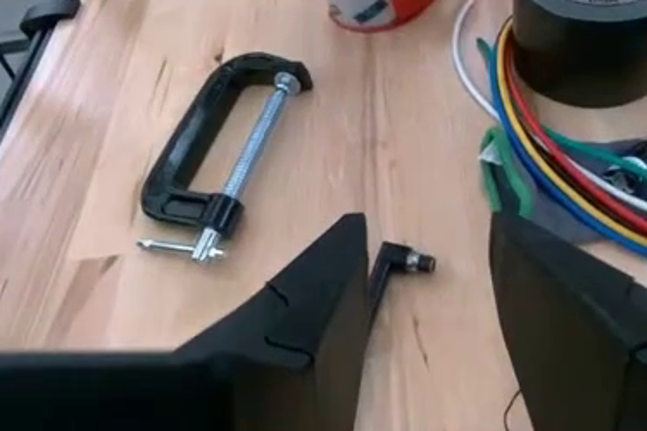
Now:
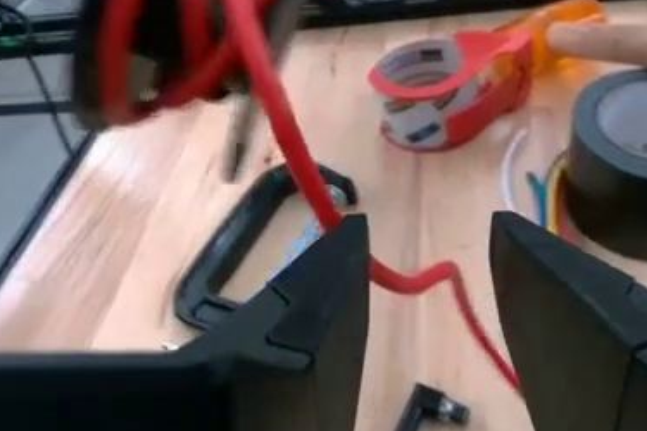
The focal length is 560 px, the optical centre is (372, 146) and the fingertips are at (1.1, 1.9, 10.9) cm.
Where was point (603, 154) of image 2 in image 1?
[544, 4]
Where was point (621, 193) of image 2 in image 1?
[564, 42]
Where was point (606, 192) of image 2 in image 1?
[549, 43]
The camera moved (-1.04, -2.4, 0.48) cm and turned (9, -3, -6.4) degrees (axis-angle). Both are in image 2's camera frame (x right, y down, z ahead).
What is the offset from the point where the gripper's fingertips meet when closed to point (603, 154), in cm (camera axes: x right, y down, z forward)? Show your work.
Same point in image 1: (544, 4)
Lens distortion: small
Without the rotation = (544, 4) rotated by (-9, 3, 6.4) degrees = (582, 114)
Parallax in y = 114 - 154 = -40 px
Pixels from centre = 114 - 146 = -32 px
Depth = (focal length * move down - pixels from centre * move ahead) / parallax = (560 * (-2.4) - (-32) * 0.48) / (-40) = (-1344 - (-15.36)) / (-40) = -1328.64 / (-40) = 33.2 cm
Right of the camera = (x - centre x) * depth / focal length = (603 - 372) * 33.2 / 560 = 13.7 cm
Down from the camera = (y - centre y) * depth / focal length = (154 - 146) * 33.2 / 560 = 0.5 cm
From the fingertips = (right, down, depth) - fingertips = (13.7, 0.5, 33.2) - (1.1, 1.9, 10.9) = (12.6, -1.4, 22.3) cm
Would closing now pinch that exact spot? no
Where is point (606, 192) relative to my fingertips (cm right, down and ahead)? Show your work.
Same point in image 1: (549, 43)
Lens distortion: small
Without the rotation = (549, 43) rotated by (-9, 3, 6.4) degrees = (585, 153)
Parallax in y = 153 - 192 = -39 px
Pixels from centre = 153 - 146 = 7 px
Depth = (focal length * move down - pixels from centre * move ahead) / parallax = (560 * (-2.4) - 7 * 0.48) / (-39) = (-1344 - 3.36) / (-39) = -1347.36 / (-39) = 34.5 cm
Right of the camera = (x - centre x) * depth / focal length = (606 - 372) * 34.5 / 560 = 14.4 cm
Down from the camera = (y - centre y) * depth / focal length = (192 - 146) * 34.5 / 560 = 2.8 cm
From the fingertips = (right, down, depth) - fingertips = (14.4, 2.8, 34.5) - (1.1, 1.9, 10.9) = (13.3, 0.9, 23.6) cm
Would closing now pinch that exact spot? no
